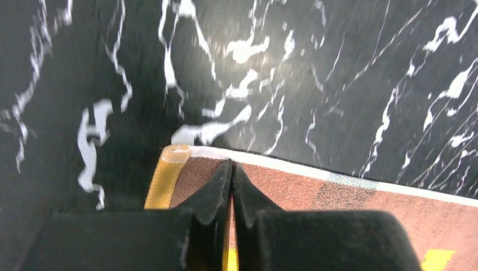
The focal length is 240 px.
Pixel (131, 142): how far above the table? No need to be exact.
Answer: 0.00 m
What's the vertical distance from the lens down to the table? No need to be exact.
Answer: 0.13 m
